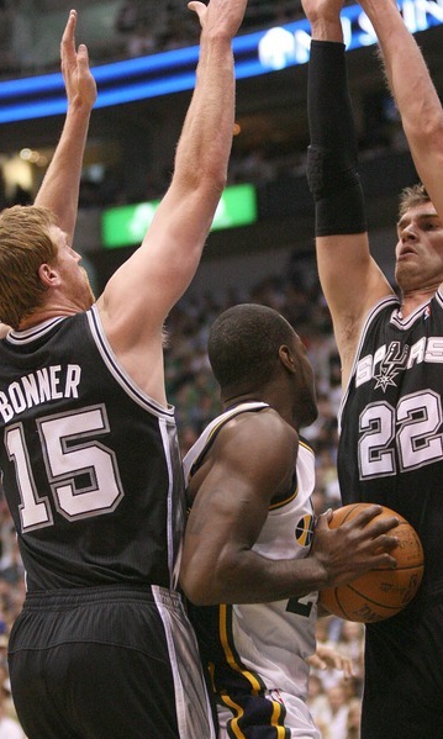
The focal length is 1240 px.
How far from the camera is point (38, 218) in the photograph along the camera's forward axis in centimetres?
404

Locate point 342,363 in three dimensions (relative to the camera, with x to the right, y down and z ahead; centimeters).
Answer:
(48, -2, 491)

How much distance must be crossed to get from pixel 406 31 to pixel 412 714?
241 cm

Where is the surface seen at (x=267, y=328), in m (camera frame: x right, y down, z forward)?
(0.15, -0.13, 3.99)

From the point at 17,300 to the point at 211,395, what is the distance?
49.8ft

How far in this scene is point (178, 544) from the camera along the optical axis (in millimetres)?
3701

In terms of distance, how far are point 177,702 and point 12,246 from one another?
4.88 feet

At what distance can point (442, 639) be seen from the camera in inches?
156

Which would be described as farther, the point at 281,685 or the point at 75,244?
the point at 75,244

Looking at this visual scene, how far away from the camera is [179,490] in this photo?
12.4 ft

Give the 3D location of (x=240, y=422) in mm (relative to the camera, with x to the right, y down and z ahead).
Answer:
(56, 159, 3719)

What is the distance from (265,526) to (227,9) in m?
1.81

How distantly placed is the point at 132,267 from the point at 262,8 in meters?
19.2

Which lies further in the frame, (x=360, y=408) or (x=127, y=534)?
(x=360, y=408)

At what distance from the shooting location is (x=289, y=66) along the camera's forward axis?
21.6 metres

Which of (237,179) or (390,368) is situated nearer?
(390,368)

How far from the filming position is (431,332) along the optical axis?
14.2 ft

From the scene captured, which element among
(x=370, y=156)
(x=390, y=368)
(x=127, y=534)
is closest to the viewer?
(x=127, y=534)

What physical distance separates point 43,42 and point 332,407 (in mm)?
12447

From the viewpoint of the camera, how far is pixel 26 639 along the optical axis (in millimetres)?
3665

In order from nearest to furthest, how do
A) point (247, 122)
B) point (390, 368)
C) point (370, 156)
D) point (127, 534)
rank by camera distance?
1. point (127, 534)
2. point (390, 368)
3. point (370, 156)
4. point (247, 122)

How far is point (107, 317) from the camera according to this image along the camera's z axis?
376 cm

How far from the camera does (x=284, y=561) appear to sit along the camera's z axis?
3.68 metres
